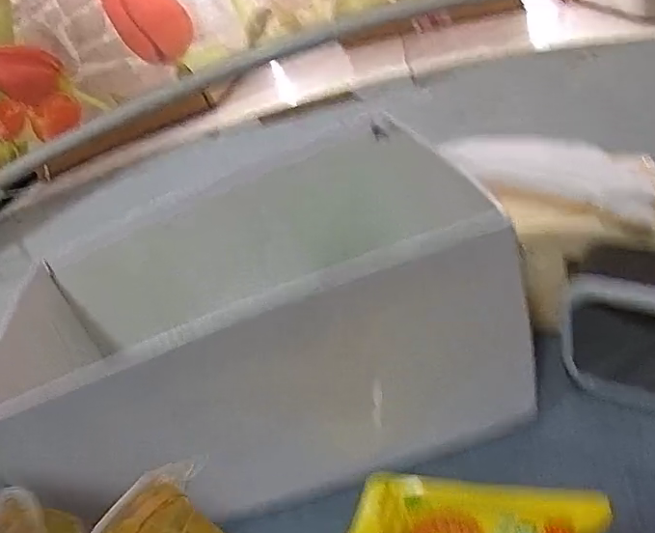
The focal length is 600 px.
Prompt: How much greater is the camera distance to point 181,174 than to point 95,509, in inches?
Response: 10.7 in

Prompt: Report the depth value at point 470,49. (in inches)
Response: 19.7 in

Prompt: Which one's further back, point 239,142 or point 526,153?
Response: point 239,142

Prompt: If you measured straight from point 526,153 to point 419,181 with a ruler, what would you get, in inches?
Response: 3.6 in

Prompt: Point 470,49 to point 95,509, how far, in inches?
Response: 18.5 in

